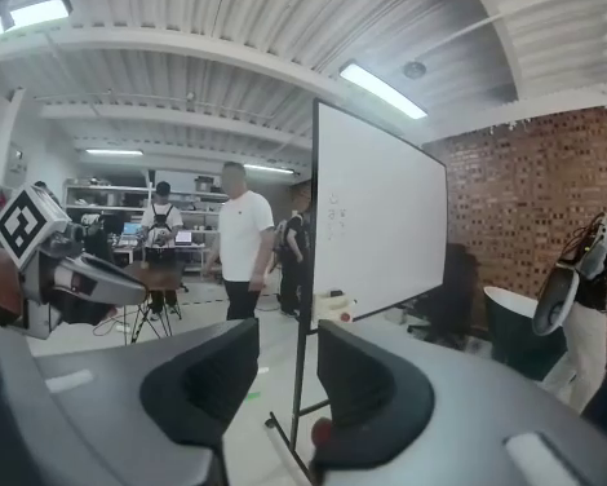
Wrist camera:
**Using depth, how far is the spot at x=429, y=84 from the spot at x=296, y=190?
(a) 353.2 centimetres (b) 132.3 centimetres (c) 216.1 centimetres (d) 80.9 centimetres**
(a)

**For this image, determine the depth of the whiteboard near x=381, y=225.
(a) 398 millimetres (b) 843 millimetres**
(b)

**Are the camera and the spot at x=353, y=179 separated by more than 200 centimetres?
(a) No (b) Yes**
(a)

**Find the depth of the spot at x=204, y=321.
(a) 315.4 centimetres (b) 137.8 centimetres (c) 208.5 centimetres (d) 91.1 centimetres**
(c)

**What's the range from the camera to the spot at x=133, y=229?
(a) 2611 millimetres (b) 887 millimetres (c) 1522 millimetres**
(a)

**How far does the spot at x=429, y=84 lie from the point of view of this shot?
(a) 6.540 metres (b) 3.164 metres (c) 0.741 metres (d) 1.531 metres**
(d)

